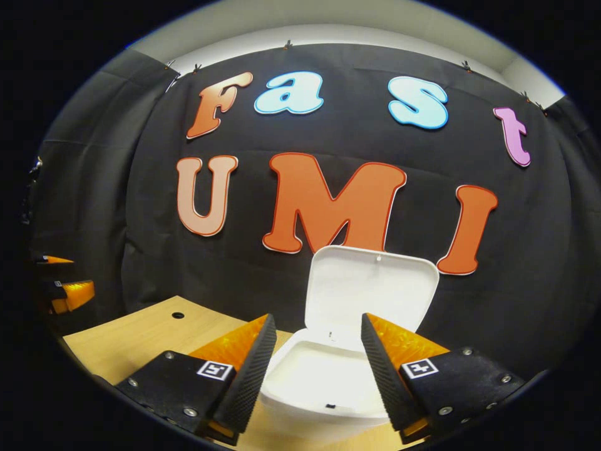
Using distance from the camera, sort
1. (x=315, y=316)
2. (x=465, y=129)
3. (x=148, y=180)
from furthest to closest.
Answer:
(x=148, y=180)
(x=465, y=129)
(x=315, y=316)

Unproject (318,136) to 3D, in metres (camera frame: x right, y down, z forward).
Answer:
(0.044, -0.260, 0.481)

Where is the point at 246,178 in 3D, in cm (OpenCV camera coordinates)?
(-14.9, -15.1, 54.7)

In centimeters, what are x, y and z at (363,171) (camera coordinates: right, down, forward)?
(14.6, -14.7, 46.0)

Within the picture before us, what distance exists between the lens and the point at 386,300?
0.241m

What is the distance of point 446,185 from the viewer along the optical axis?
1.360ft

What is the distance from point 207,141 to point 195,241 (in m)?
0.381

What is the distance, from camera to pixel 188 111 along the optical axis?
607mm

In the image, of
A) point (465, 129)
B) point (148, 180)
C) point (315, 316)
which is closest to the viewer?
point (315, 316)

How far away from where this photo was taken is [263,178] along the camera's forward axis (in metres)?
0.532

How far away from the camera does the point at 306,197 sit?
0.501 m

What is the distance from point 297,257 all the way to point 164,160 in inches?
26.93

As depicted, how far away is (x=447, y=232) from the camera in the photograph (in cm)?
42.6

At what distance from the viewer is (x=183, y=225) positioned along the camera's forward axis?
0.648 m

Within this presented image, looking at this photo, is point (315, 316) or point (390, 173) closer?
point (315, 316)

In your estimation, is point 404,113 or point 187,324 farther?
point 187,324

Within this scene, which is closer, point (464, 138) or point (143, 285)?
point (464, 138)

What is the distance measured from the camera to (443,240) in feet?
1.413

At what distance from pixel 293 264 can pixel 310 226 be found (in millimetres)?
126

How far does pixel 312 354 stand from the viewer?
27.1 cm

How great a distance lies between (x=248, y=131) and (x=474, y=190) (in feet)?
2.127

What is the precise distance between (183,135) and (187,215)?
35.7cm

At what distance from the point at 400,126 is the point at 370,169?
0.163 meters
